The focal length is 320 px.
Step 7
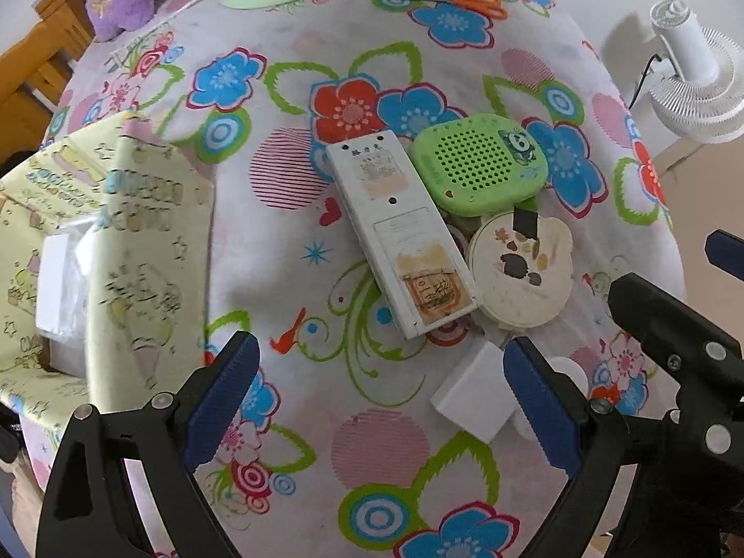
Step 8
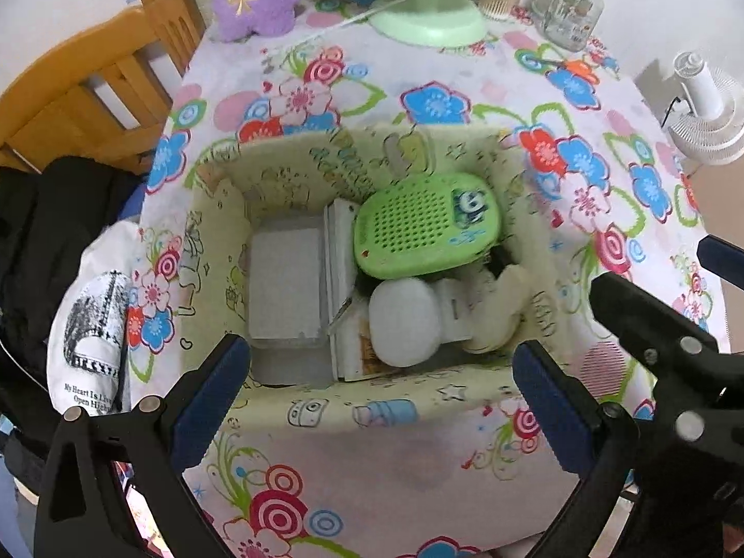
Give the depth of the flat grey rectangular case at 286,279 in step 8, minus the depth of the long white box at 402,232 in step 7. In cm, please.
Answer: 4.2
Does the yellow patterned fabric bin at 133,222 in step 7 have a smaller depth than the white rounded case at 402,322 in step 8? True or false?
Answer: true
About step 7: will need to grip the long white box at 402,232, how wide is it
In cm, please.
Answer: 4.6
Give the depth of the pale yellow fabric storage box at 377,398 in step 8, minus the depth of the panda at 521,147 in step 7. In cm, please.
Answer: -6.0
